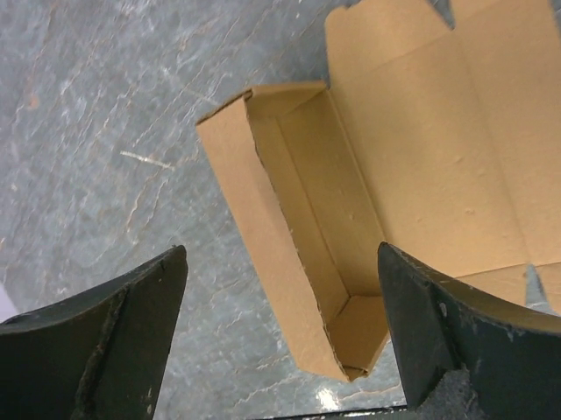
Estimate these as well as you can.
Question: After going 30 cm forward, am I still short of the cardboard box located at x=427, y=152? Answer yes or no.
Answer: No.

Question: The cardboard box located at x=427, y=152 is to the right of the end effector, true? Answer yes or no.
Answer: Yes.

